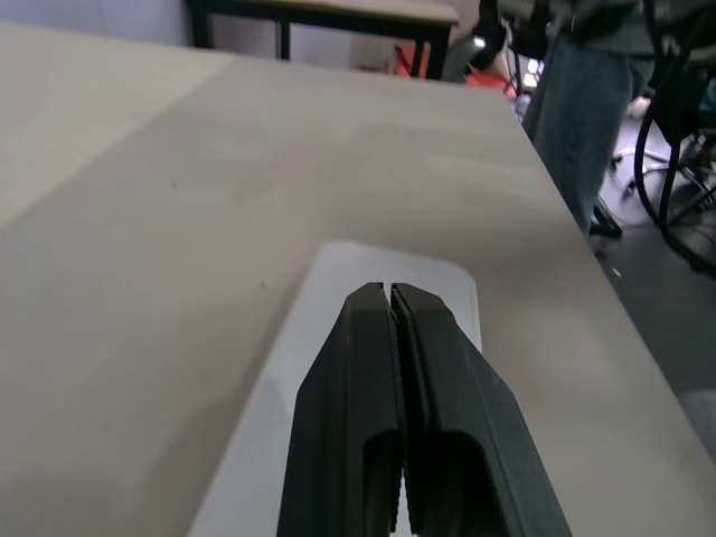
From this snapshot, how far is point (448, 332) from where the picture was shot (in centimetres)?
7.4

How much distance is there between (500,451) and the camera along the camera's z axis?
0.06 metres

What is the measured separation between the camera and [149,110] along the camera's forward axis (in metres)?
0.43

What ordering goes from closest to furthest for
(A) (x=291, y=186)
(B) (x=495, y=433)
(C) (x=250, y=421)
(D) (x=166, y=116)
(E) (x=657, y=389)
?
(B) (x=495, y=433), (C) (x=250, y=421), (E) (x=657, y=389), (A) (x=291, y=186), (D) (x=166, y=116)

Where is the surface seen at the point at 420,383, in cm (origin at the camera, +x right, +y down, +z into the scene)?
(1.0, 1.7, 6.7)

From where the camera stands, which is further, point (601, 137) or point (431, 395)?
point (601, 137)

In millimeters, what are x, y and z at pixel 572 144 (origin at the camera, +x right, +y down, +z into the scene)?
(499, -292, 1016)

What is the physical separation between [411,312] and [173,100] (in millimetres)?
473

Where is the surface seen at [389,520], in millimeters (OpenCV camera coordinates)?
(5, 36, 64)

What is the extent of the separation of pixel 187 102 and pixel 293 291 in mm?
331

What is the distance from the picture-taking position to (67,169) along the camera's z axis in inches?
12.59

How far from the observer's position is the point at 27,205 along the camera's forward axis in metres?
0.28

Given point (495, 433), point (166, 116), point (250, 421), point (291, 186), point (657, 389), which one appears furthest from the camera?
point (166, 116)

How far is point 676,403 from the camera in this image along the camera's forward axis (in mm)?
210

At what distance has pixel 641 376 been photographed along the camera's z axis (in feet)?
0.73

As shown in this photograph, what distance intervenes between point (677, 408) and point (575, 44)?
1.01 m

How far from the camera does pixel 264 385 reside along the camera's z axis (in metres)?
0.18

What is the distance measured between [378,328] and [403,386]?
1.0 centimetres

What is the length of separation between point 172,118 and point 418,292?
414mm

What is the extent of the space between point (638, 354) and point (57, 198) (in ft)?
1.19

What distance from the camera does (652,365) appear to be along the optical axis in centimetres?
22.9

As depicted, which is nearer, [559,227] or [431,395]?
[431,395]

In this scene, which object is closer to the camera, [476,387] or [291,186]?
[476,387]
